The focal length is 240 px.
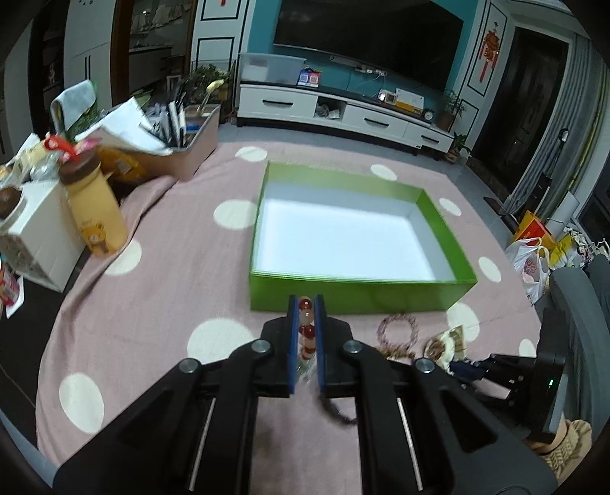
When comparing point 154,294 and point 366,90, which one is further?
point 366,90

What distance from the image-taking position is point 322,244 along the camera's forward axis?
1.096 ft

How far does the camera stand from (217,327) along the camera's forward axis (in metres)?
0.223

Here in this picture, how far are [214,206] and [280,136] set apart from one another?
150.7 centimetres

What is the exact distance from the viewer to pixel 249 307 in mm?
248

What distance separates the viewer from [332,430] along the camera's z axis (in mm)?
168

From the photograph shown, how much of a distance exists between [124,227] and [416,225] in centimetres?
47.9

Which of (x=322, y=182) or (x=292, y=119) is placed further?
(x=292, y=119)

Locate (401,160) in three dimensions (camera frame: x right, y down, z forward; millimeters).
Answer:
(836, -705, 1821)

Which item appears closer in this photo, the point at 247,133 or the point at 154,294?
the point at 154,294

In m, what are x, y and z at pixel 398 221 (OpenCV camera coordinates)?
(0.173, -0.037, 0.411)

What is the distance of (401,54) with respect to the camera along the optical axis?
1.452 meters

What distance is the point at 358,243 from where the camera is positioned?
348mm

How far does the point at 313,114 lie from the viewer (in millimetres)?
1667

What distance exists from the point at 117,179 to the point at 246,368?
412 millimetres

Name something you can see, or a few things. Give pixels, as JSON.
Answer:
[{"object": "red-bead bracelet", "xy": [307, 331]}]

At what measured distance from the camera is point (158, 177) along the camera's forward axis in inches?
13.83

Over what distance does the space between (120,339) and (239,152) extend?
1.426 ft
